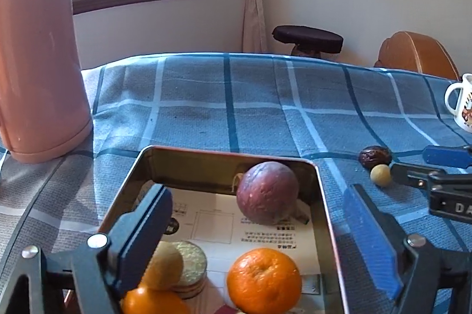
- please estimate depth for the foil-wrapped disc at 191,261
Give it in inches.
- 5.5 in
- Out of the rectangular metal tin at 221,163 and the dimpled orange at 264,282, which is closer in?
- The dimpled orange
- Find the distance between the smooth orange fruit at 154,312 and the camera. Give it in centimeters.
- 10.4 cm
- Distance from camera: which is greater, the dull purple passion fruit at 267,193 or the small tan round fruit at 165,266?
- The dull purple passion fruit
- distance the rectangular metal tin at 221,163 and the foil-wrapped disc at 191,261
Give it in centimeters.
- 9.3 cm
